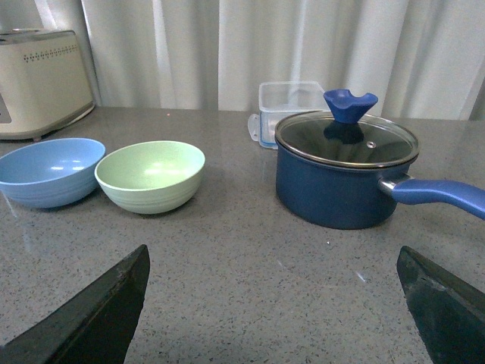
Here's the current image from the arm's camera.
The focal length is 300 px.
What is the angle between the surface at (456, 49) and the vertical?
Roughly 2°.

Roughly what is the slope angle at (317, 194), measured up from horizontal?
Roughly 86°.

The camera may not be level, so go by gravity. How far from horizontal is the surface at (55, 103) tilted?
Roughly 90°.

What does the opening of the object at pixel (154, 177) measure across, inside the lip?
Roughly 12.8 cm.

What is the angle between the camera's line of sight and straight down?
Roughly 60°.

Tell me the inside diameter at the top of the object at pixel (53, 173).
Roughly 12.8 cm.

